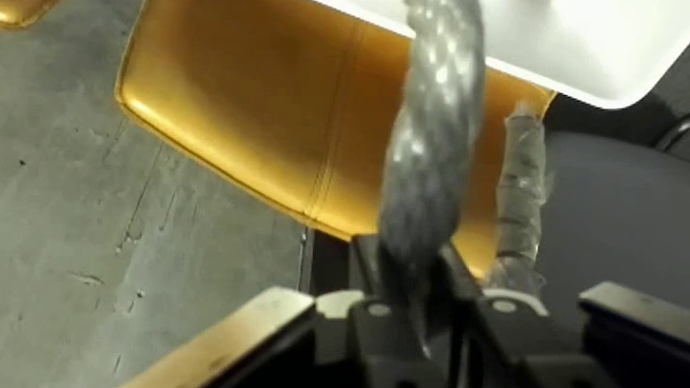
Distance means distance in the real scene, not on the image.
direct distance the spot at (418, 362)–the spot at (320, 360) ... 2 cm
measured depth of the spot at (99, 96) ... 66 cm
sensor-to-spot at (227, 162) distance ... 52 cm
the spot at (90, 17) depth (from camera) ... 75 cm
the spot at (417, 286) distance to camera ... 15 cm
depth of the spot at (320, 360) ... 12 cm
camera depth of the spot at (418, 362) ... 10 cm
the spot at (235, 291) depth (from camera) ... 56 cm
